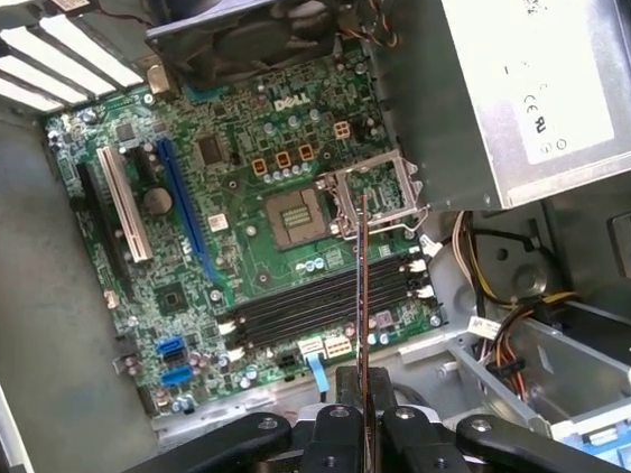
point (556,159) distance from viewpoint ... 20 centimeters.
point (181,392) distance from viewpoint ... 35 centimeters.
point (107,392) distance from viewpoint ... 31 centimeters.
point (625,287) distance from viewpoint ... 27 centimeters.
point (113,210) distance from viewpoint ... 34 centimeters.
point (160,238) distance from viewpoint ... 34 centimeters.
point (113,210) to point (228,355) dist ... 14 centimeters.
